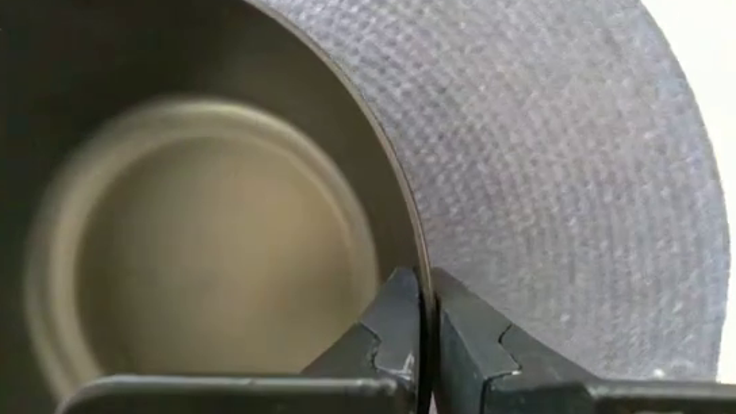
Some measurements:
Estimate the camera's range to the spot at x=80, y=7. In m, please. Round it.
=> ~0.12 metres
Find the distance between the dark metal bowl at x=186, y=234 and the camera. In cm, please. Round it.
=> ~15 centimetres
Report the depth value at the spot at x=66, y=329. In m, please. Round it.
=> ~0.15 metres
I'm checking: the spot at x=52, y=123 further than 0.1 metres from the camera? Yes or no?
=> Yes
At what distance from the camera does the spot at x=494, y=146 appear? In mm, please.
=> ~149 millimetres
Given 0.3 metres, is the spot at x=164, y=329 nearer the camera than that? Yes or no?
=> Yes
